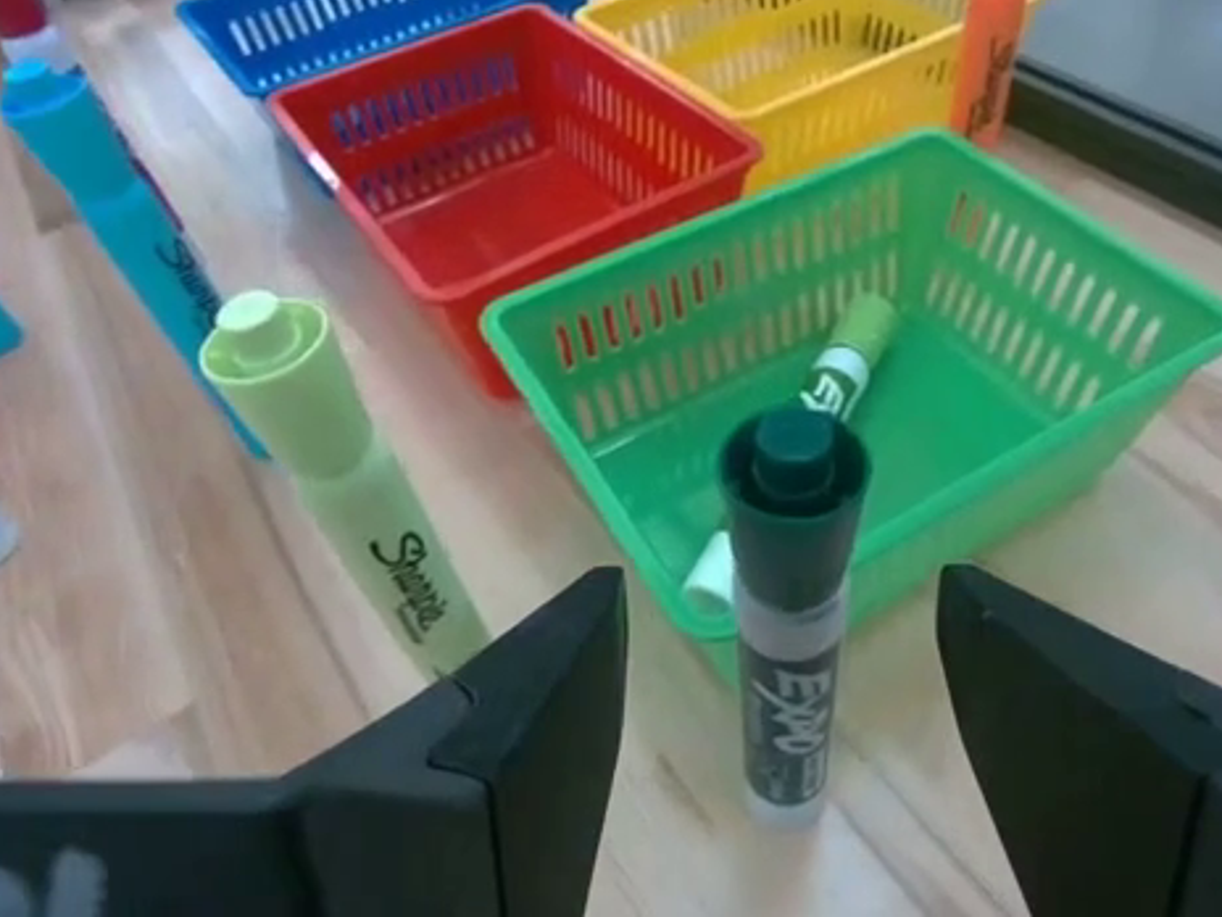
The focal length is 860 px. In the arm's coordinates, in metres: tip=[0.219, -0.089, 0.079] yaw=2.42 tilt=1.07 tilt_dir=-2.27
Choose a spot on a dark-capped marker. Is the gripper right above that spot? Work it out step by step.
Dark-capped marker: at (788, 615)
Where the gripper would land: (783, 591)
Error right in the image: about 0.001 m
Error up in the image: about 0.001 m
Image right, in the arm's axes = (cos(yaw), sin(yaw)) = (cos(2.42), sin(2.42)) = (-0.751, 0.661)
Image up, in the arm's axes = (-sin(yaw), cos(yaw)) = (-0.661, -0.751)
Move = error right * image right + error up * image up = 0.001 * (-0.751, 0.661) + 0.001 * (-0.661, -0.751) = (-0.001, 0.000) m
Goal = tip + move = (0.219, -0.089) + (-0.001, 0.000) = (0.218, -0.089) m
Distance to move = sqrt((-0.001)^2 + 0.000^2) = 0.001 m
Lined up (within 0.02 m)? 0.001 < 0.02, so yes
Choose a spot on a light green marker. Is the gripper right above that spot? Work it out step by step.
Light green marker: at (343, 478)
Where the gripper would land: (783, 591)
Error right in the image: about -0.069 m
Error up in the image: about 0.029 m
Image right, in the arm's axes = (cos(yaw), sin(yaw)) = (cos(2.42), sin(2.42)) = (-0.751, 0.661)
Image up, in the arm's axes = (-sin(yaw), cos(yaw)) = (-0.661, -0.751)
Move = error right * image right + error up * image up = -0.069 * (-0.751, 0.661) + 0.029 * (-0.661, -0.751) = (0.033, -0.067) m
Goal = tip + move = (0.219, -0.089) + (0.033, -0.067) = (0.252, -0.156) m
Distance to move = sqrt(0.033^2 + (-0.067)^2) = 0.075 m
Lined up (within 0.02 m)? 0.075 >= 0.02, so no
